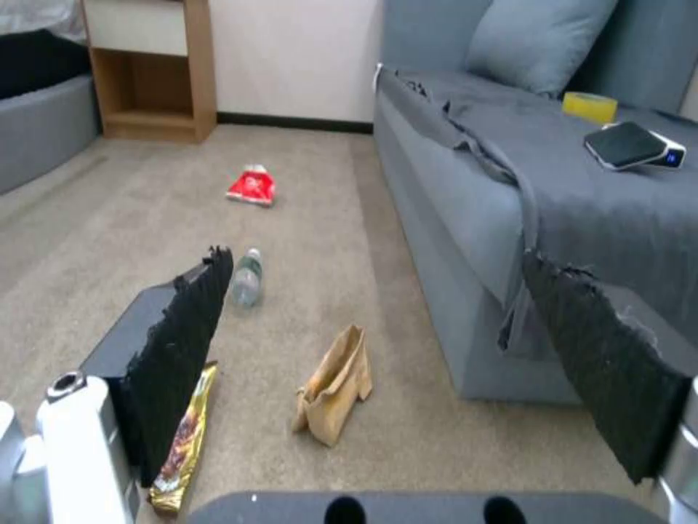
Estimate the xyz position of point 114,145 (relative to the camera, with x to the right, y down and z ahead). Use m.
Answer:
(-0.968, -0.367, 1.450)

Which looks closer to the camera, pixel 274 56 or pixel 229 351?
pixel 229 351

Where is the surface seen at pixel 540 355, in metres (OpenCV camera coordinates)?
(0.270, 0.097, 0.492)

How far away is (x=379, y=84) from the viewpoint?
56.73 inches

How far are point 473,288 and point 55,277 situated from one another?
0.885m

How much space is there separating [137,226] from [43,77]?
0.661 metres

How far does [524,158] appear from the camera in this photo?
0.543 metres

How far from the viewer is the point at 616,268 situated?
46.4 cm

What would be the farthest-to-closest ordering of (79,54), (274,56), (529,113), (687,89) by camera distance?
(274,56)
(79,54)
(687,89)
(529,113)

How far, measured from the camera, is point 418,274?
2.893 ft

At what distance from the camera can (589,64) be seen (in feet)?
3.770

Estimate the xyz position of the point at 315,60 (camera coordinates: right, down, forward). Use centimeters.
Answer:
(-16.5, -76.8, 177.4)

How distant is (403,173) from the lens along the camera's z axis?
1039 mm

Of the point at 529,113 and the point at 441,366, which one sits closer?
the point at 441,366

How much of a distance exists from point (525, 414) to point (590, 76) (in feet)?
3.178

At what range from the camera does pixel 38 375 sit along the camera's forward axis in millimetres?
593

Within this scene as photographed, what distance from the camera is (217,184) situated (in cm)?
124.8

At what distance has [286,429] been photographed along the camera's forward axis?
56.0 centimetres

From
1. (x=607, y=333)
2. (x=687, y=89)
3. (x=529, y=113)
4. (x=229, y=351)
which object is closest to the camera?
(x=607, y=333)

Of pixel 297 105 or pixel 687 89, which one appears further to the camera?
pixel 297 105

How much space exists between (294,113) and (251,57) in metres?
0.288

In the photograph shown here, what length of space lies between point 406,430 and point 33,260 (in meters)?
0.892

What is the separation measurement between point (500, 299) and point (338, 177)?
3.224 feet
